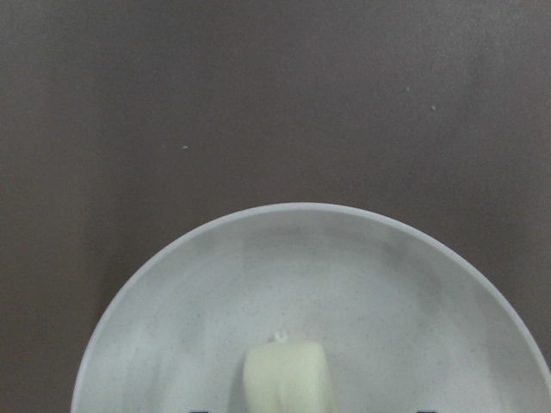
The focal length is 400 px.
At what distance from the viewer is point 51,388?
0.198 metres

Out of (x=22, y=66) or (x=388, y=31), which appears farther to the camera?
(x=22, y=66)

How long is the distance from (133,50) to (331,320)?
165 millimetres

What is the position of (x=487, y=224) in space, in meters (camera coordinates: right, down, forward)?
(0.094, 0.009, 0.176)

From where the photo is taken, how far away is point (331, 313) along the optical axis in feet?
0.588

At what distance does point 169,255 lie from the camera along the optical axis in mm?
172

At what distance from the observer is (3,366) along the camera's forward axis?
7.96 inches

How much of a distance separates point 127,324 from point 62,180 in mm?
84

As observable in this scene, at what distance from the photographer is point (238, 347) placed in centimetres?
18.4

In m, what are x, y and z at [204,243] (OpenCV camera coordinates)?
(-0.031, 0.017, 0.173)

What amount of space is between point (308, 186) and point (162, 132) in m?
0.078

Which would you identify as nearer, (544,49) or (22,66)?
(544,49)

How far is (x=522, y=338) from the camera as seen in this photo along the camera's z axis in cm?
15.9

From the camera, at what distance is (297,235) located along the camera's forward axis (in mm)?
174

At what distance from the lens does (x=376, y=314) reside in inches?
6.95

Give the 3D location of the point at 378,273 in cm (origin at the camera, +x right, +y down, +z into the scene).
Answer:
(4.5, 3.0, 17.5)

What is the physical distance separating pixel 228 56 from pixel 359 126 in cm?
7.3

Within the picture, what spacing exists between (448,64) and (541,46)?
41mm

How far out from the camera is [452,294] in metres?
0.168

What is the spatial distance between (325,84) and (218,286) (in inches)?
4.21
